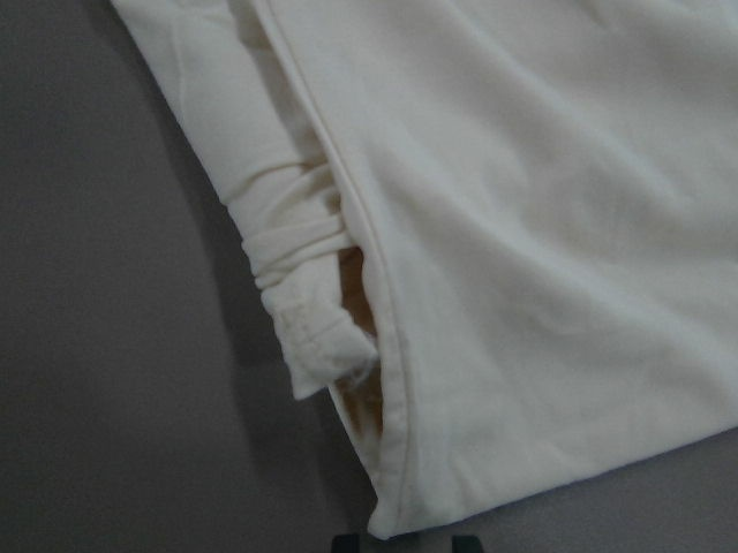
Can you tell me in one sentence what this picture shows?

A cream-coloured cloth item lies on a dark grey surface, with a narrow bunched strip of fabric along its left side near a gap at the edge.

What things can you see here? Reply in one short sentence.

A piece of cream cloth, a plain grey surface, and two small dark tips at the bottom edge.

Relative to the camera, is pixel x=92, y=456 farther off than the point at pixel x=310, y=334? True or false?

true

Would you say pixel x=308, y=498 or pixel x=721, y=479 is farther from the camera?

pixel x=721, y=479

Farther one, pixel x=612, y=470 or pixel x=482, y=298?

pixel x=612, y=470

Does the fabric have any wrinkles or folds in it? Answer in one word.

Yes

